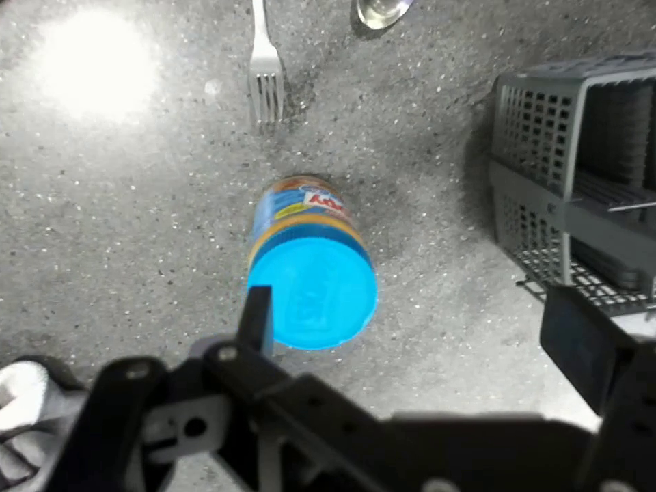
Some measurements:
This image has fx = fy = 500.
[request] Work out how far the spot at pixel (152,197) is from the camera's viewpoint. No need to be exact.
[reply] 378 millimeters
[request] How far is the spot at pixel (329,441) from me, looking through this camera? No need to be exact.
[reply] 82 millimeters
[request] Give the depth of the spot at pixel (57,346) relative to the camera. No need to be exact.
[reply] 417 millimeters
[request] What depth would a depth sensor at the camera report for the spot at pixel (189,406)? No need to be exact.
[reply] 110 millimeters
